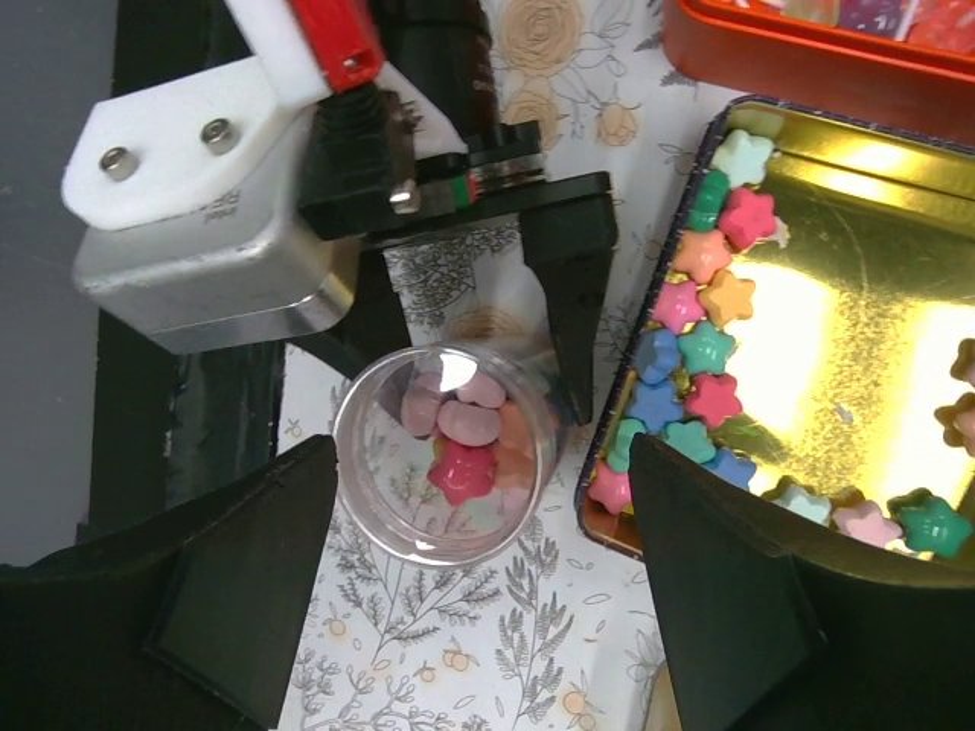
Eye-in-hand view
How much further along its pointing direction must the tool tip go to reach the level of the gold tray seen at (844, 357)?
=> 84 mm
How much further along its pointing direction must the tool tip go to reach the level of the jar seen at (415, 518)?
=> 9 mm
am I lined up on the jar to within 25 mm
=> no
Say whether the arm needs to shift left or right to align with the gold tray.
=> right
